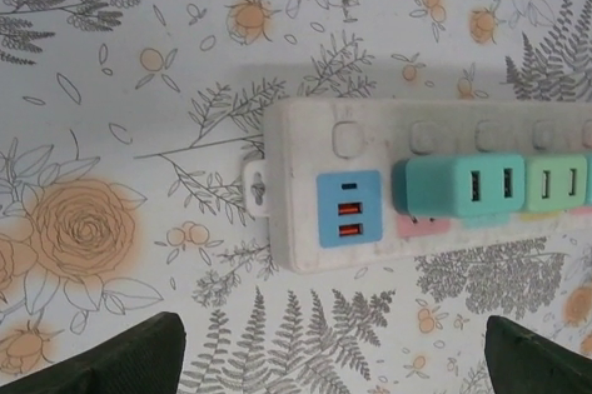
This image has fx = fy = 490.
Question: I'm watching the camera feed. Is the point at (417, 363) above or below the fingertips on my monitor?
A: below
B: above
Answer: A

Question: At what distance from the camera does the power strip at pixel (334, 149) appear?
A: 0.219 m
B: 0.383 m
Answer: A

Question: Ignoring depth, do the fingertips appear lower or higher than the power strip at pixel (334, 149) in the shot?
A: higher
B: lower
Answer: B

